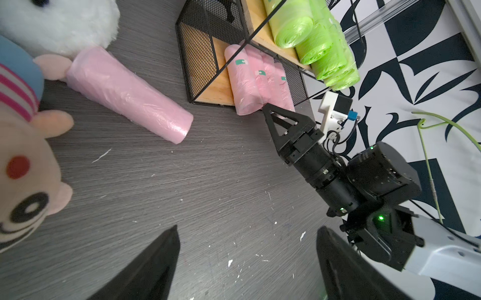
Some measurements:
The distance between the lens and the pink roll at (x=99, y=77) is 18.3 cm.
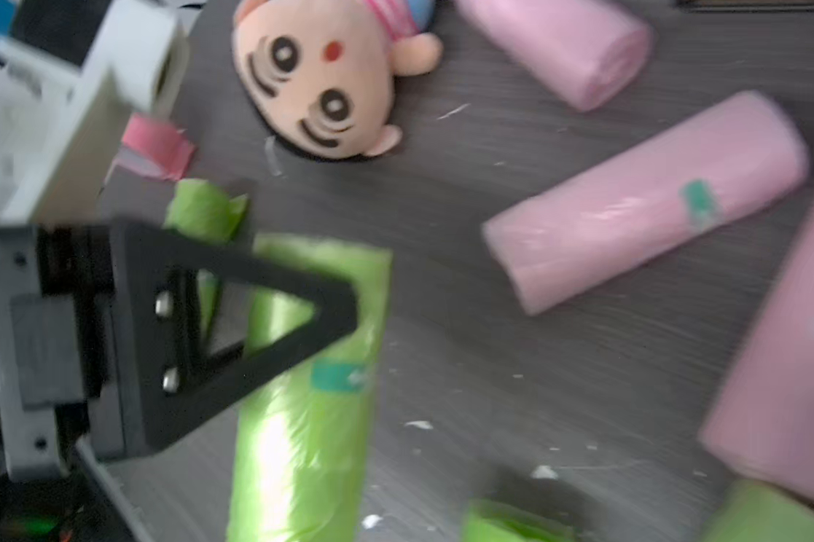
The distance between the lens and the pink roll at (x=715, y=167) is 21.6 cm.
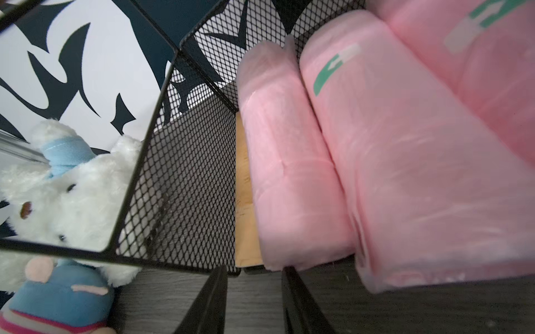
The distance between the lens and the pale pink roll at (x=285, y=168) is 9.0 cm.
